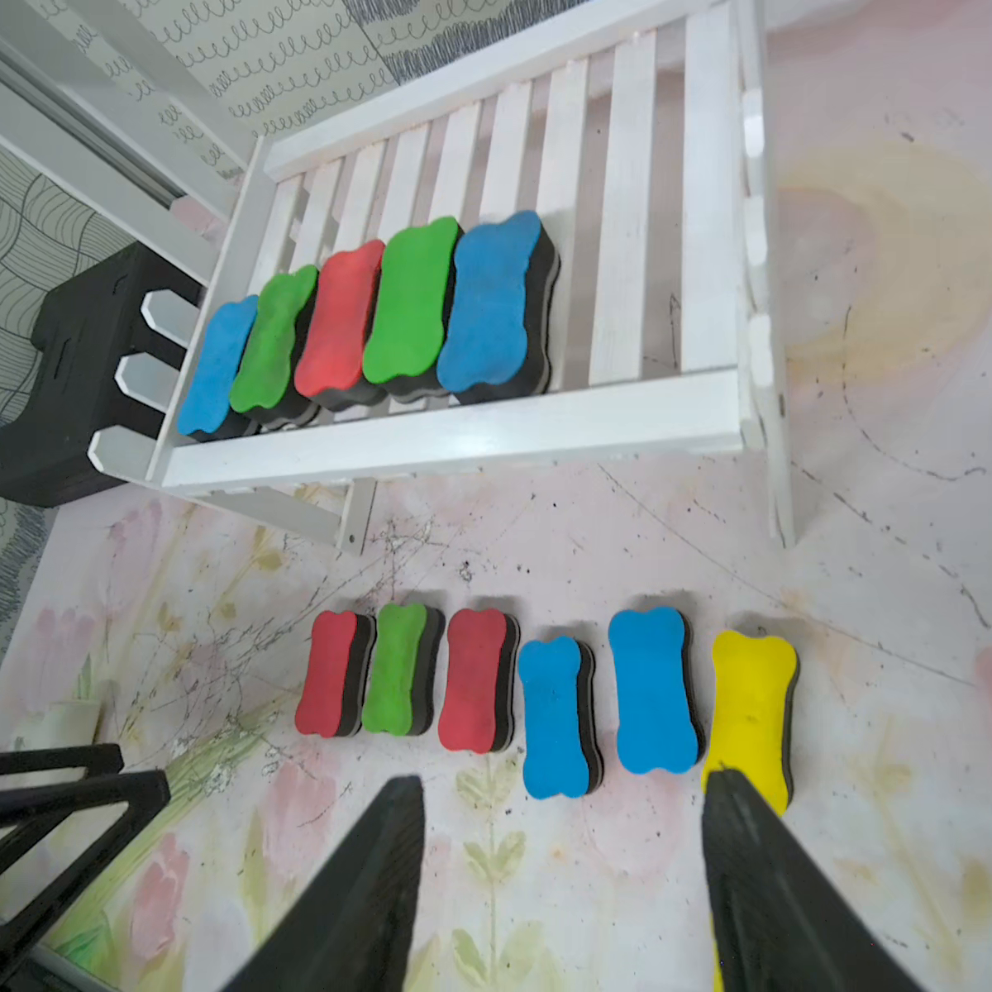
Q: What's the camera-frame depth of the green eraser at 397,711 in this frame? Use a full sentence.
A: The image puts the green eraser at 397,711 at a depth of 32.1cm.
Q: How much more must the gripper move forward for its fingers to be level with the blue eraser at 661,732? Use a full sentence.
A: The remaining forward travel before the fingers are even with the blue eraser at 661,732 is 12.2cm.
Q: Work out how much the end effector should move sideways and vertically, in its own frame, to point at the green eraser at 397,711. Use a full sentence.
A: Aligning the claw with the green eraser at 397,711 in the tool frame takes 9.4cm left and 16.4cm down.
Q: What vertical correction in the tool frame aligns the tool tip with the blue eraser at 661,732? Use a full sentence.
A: In gripper coordinates, the vertical correction needed to align with the blue eraser at 661,732 is 12.4cm down.
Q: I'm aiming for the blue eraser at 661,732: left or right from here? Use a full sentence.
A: With the gripper as reference, the blue eraser at 661,732 sits to the right.
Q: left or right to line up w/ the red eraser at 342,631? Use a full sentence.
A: The side of the gripper that the red eraser at 342,631 is on is the left.
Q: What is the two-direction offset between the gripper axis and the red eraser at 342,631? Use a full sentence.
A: The in-plane displacement from the gripper axis to the red eraser at 342,631 amounts to 14.0cm left and 15.0cm down.
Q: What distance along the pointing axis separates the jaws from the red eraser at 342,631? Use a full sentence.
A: Projected onto the approach axis, the distance from the fingertips to the red eraser at 342,631 comes to 21.6cm.
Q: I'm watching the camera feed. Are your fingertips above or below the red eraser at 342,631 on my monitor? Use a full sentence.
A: The fingertips appear below the red eraser at 342,631 in the camera image.
